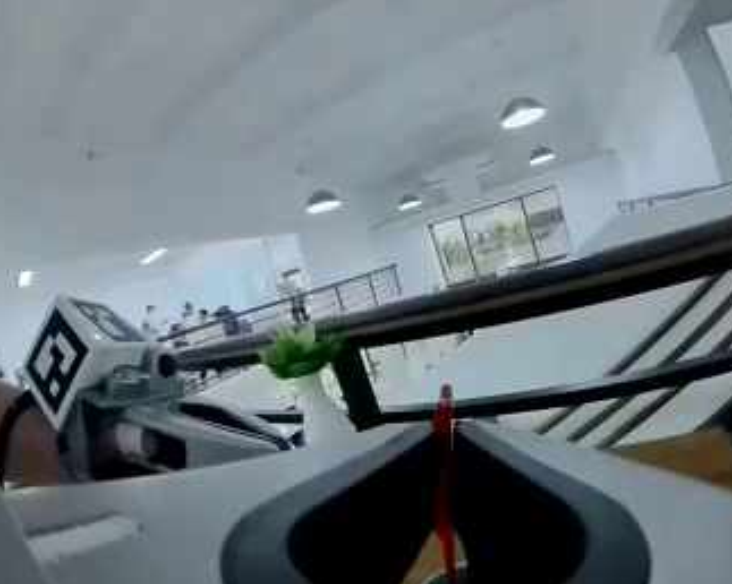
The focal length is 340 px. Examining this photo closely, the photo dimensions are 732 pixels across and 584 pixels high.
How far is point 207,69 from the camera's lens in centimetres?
342.6

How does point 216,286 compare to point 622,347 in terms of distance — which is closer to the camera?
point 622,347

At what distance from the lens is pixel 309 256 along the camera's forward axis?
298.24 inches

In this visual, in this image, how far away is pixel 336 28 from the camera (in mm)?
3216

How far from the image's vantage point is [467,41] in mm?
3678

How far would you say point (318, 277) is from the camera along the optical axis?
766.5cm

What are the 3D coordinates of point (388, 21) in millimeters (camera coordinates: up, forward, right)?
(3028, 3197, 110)

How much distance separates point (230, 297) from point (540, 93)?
793.3cm

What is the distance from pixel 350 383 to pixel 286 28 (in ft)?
12.553

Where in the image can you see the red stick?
(443, 492)

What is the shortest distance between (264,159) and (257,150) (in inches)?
11.53

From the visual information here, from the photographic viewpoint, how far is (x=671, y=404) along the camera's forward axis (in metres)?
1.506

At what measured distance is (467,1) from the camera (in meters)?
2.925

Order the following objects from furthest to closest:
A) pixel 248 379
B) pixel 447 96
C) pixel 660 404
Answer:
pixel 248 379 → pixel 447 96 → pixel 660 404

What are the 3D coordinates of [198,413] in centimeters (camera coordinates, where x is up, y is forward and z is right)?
(-9.2, 25.6, -13.0)

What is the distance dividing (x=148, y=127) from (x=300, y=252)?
392.3 cm

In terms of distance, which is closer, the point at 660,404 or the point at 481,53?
the point at 660,404

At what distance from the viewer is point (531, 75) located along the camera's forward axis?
14.774 feet
